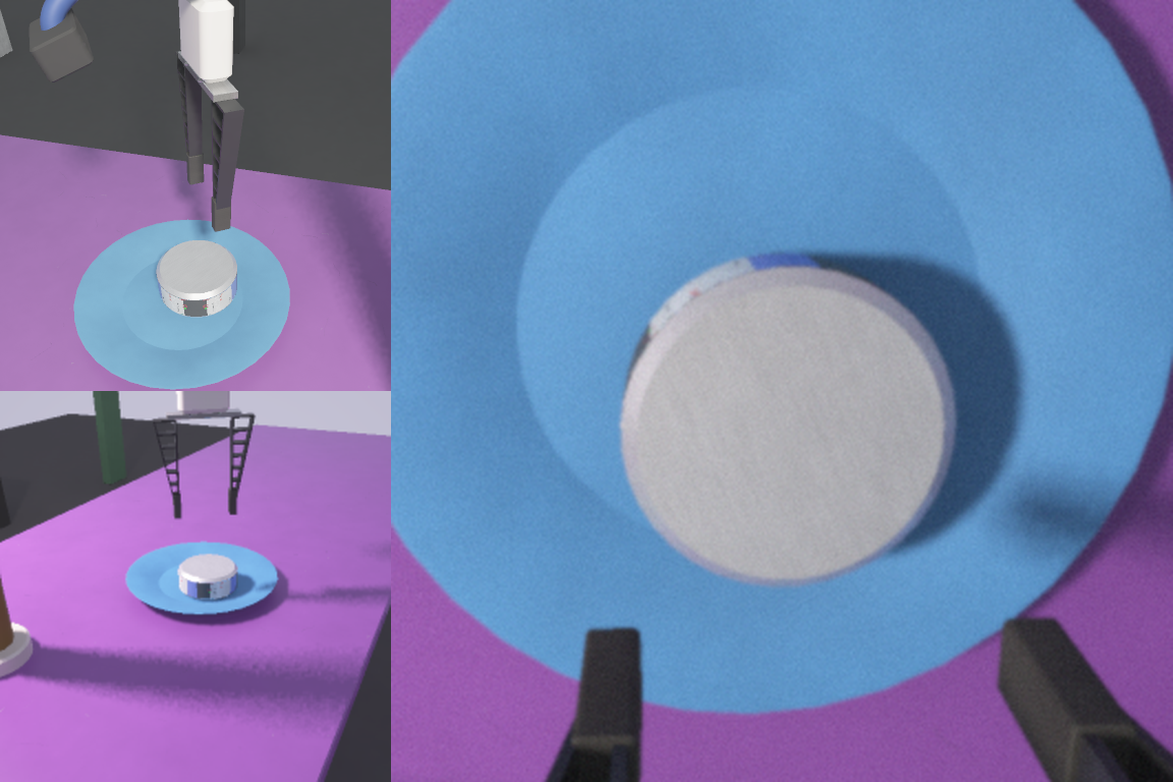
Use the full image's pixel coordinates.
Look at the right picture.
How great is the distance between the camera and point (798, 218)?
0.922 ft

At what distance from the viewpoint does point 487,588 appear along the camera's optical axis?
284mm

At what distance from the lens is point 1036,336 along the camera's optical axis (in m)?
0.293

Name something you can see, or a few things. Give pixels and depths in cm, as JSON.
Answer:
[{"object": "plate", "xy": [701, 156], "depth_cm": 27.4}, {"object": "can", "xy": [785, 420], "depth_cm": 25.8}]

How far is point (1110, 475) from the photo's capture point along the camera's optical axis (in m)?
0.297

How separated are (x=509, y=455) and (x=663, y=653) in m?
0.074

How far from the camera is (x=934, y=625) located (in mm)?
305

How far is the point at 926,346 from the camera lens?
0.853 feet

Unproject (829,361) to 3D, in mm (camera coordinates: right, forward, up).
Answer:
(11, 256, 7)

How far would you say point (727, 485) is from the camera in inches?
10.27

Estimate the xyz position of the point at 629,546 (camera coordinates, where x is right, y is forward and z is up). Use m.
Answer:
(-0.045, 0.296, -0.046)

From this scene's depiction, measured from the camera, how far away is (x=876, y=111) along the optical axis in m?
0.276
